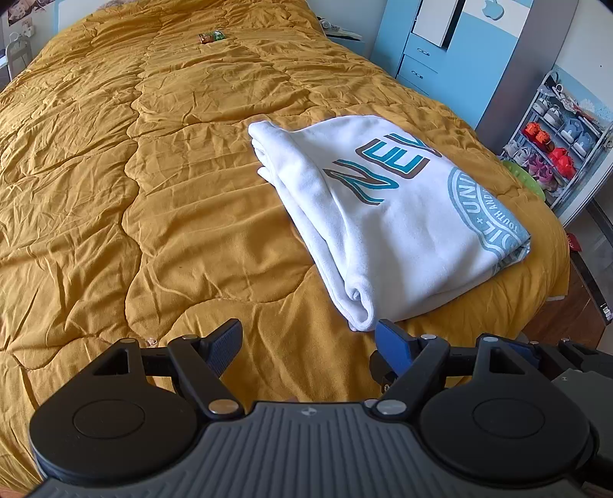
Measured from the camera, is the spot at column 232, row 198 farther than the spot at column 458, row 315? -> Yes
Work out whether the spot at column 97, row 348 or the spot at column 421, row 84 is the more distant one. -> The spot at column 421, row 84
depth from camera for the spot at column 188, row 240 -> ~0.246 meters
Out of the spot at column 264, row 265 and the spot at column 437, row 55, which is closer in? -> The spot at column 264, row 265
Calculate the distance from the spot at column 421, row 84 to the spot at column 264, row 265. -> ~1.954 meters
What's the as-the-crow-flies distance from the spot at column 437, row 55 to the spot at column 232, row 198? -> ~1.811 meters
